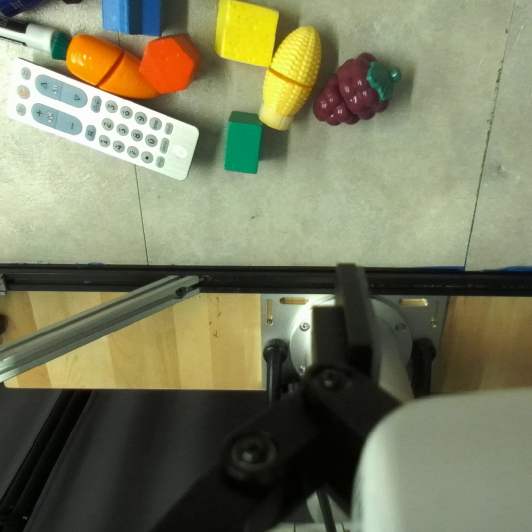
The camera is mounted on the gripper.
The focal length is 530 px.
Q1. For a vector drawn from the remote to the yellow toy corn cob in image coordinates, does its horizontal component point right or left?
A. left B. right
A1. B.

Q2. If the robot grabbed at the view's centre and missed the remote, which way should the next attempt move, right or left?
A. right B. left
A2. B.

